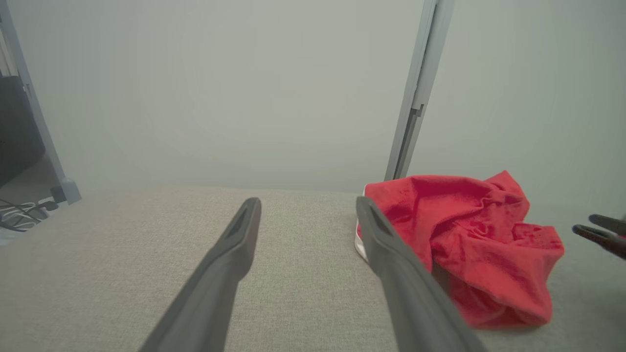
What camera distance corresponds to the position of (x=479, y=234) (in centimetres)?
20.8

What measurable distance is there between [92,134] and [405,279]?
0.81 m

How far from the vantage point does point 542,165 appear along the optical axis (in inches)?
29.22

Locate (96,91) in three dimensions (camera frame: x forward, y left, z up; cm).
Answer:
(54.7, 52.0, 22.9)

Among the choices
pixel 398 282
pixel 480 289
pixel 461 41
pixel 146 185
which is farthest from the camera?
pixel 146 185

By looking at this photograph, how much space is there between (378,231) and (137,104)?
702 mm

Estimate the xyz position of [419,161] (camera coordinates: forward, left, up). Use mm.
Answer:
(705, -312, 75)

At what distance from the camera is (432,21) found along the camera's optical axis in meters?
0.56

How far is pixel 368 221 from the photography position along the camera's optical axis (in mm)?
87

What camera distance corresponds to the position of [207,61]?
54.6cm

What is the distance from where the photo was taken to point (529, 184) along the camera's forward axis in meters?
0.77

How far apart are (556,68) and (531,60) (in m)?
0.09

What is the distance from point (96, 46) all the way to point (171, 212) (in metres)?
0.49

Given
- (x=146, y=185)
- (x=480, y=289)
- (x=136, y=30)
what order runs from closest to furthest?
(x=480, y=289) < (x=136, y=30) < (x=146, y=185)

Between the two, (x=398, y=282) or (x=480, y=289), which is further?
(x=480, y=289)

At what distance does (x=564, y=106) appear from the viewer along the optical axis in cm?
65.9

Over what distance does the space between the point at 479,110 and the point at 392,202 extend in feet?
1.93

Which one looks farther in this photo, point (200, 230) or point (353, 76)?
point (353, 76)

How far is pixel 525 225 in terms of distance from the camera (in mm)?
223

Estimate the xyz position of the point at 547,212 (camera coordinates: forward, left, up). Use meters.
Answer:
(0.438, -0.444, -0.050)

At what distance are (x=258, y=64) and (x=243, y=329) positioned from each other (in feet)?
1.81

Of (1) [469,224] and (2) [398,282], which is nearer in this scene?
(2) [398,282]

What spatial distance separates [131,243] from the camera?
268mm
